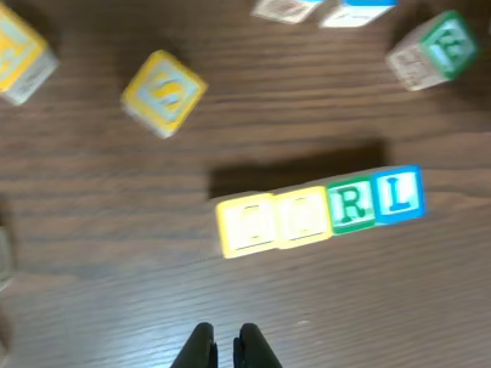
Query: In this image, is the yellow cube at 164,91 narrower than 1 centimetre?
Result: no
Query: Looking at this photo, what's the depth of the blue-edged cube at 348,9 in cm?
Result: 21.6 centimetres.
